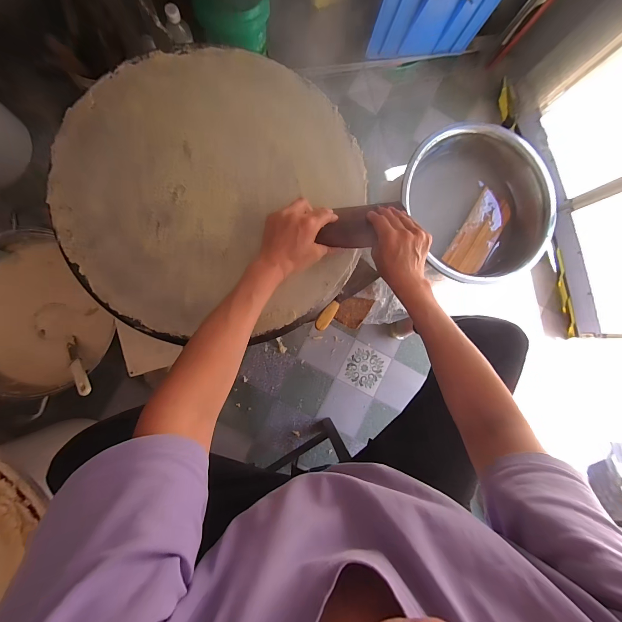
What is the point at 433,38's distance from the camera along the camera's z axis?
2.696 ft

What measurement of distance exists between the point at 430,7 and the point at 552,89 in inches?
17.72

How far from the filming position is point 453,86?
1022 mm

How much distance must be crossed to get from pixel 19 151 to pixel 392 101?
1.15 m

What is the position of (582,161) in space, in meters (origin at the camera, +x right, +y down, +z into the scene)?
(0.858, -0.473, 0.885)

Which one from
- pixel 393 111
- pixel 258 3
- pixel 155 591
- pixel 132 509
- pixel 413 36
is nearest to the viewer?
pixel 155 591

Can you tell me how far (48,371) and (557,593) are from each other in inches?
37.10

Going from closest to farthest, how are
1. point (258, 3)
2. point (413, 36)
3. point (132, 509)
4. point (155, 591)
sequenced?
point (155, 591) < point (132, 509) < point (258, 3) < point (413, 36)

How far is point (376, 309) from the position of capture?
689 mm

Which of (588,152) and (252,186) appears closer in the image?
(252,186)

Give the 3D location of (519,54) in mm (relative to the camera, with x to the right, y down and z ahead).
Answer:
(656, -807, 882)

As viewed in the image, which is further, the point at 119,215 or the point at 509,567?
the point at 119,215

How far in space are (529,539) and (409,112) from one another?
1.15m

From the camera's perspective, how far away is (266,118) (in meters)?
0.46

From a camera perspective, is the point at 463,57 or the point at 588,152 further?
the point at 463,57

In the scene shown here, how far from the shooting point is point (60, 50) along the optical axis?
0.68m

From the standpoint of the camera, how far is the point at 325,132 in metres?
0.48

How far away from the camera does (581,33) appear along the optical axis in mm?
744

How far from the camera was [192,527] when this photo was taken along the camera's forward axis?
208 millimetres

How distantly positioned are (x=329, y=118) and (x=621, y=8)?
0.82 metres

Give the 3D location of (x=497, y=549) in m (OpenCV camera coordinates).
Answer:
(0.128, 0.163, 0.192)

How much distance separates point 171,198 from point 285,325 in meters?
0.26

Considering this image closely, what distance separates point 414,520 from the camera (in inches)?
8.51
